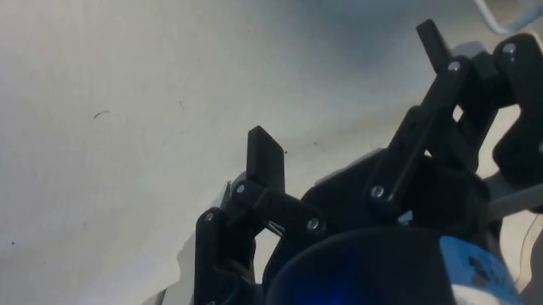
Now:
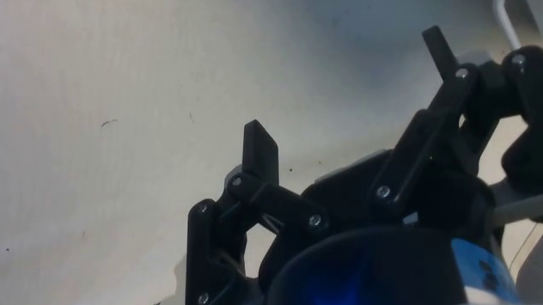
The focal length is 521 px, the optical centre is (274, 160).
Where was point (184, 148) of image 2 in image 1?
[177, 136]
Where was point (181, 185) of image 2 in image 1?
[178, 173]
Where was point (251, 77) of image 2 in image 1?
[239, 62]
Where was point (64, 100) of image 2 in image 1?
[55, 94]
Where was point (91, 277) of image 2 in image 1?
[96, 267]
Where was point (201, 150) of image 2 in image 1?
[194, 138]
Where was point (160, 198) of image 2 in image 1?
[157, 187]
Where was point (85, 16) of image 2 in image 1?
[70, 10]
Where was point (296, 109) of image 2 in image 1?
[287, 91]
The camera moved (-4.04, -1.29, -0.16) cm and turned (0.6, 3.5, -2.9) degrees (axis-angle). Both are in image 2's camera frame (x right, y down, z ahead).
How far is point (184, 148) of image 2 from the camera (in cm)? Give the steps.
Match in image 1: (177, 136)
Lens distortion: small
Corrected for the turn = (177, 136) rotated by (-0.6, -3.5, 2.9) degrees = (145, 135)
Disparity in x = 145 - 184 = -39 px
Pixels from centre = 145 - 274 = -129 px
Depth = (focal length × move right - pixels from centre × move ahead) / disparity = (521 × (-4.04) - (-129) × (-0.16)) / (-39) = (-2104.84 - 20.64) / (-39) = -2125.48 / (-39) = 54.5 cm
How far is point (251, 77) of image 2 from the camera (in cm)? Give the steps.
Match in image 1: (239, 62)
Lens distortion: small
Corrected for the turn = (239, 62) rotated by (-0.6, -3.5, 2.9) degrees = (212, 65)
Disparity in x = 212 - 251 = -39 px
Pixels from centre = 212 - 274 = -62 px
Depth = (focal length × move right - pixels from centre × move ahead) / disparity = (521 × (-4.04) - (-62) × (-0.16)) / (-39) = (-2104.84 - 9.92) / (-39) = -2114.76 / (-39) = 54.2 cm
